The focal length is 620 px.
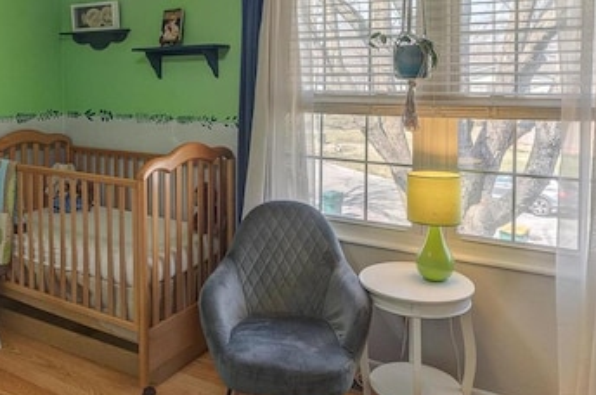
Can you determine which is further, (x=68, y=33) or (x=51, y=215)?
(x=68, y=33)

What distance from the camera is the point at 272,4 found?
296 centimetres

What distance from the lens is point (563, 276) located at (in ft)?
8.04

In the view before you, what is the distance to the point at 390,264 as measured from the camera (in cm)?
277

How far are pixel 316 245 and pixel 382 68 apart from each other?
824 millimetres

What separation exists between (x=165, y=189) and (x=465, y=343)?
1.45 meters

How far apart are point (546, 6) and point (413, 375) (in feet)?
4.81

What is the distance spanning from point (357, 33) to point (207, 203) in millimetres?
1082

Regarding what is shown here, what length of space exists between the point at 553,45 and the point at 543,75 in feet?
0.36

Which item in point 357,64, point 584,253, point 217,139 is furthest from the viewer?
point 217,139

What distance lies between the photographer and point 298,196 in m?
2.99

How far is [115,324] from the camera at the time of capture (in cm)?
282

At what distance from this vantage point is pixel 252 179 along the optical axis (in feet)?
10.00

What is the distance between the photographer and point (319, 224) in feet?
8.94

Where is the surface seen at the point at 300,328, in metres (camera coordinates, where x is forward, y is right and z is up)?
(2.47, 0.00, -0.52)

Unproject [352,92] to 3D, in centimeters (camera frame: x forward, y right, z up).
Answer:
(288, 23, 47)

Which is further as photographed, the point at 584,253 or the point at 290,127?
the point at 290,127

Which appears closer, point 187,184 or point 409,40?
point 409,40

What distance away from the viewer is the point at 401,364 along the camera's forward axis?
111 inches

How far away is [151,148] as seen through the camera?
11.8 ft

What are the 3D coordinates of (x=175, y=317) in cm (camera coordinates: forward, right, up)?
(294, -60, -59)

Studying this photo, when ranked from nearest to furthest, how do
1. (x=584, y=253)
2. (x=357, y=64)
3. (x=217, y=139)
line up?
(x=584, y=253) < (x=357, y=64) < (x=217, y=139)

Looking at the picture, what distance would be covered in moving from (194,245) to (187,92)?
2.95 ft
